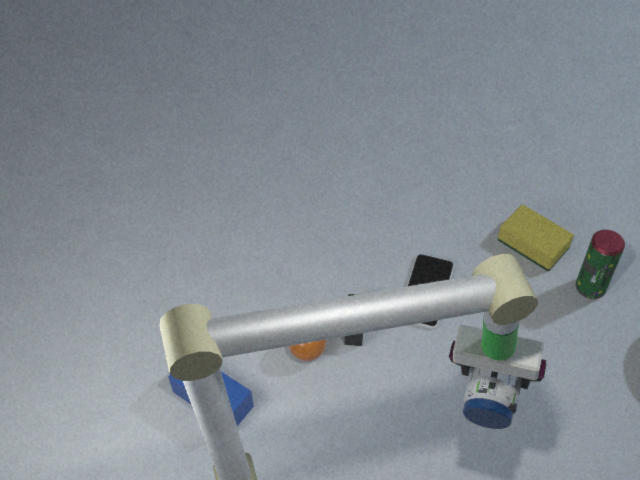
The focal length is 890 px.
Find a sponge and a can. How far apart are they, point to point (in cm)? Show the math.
Sponge: pixel (535, 237), depth ~ 156.6 cm
Can: pixel (600, 263), depth ~ 145.0 cm
Offset across the image ~ 8.9 cm
Depth offset = 156.6 - 145.0 = 11.6 cm
Total distance = sqrt(offset across the image**2 + depth offset**2) = sqrt(8.9**2 + 11.6**2) = 14.6 cm
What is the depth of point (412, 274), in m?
1.561
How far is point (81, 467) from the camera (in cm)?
136.4
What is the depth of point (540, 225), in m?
1.582
